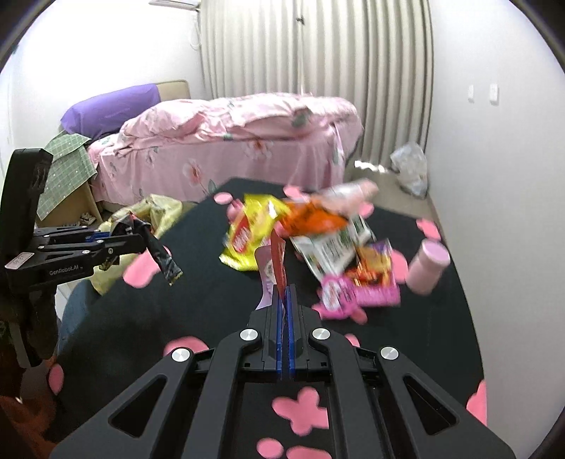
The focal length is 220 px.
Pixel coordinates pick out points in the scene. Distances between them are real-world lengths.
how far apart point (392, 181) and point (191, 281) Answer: 206.6 centimetres.
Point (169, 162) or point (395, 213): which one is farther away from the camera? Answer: Point (169, 162).
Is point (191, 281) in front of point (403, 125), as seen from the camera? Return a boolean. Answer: True
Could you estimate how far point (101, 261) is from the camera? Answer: 14.0 centimetres.
